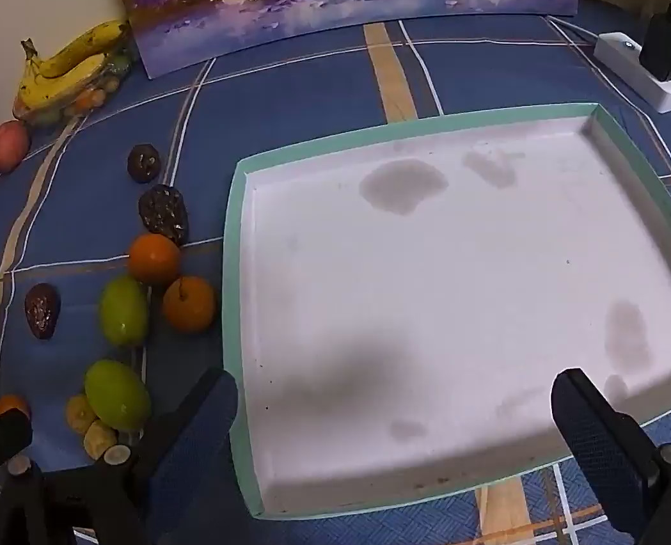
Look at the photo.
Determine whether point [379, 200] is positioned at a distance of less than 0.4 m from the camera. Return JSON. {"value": true}
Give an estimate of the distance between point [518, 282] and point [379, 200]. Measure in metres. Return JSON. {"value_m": 0.105}
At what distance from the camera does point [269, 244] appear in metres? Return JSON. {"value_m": 0.255}
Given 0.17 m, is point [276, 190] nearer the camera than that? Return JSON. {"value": false}
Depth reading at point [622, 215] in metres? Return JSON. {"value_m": 0.215}
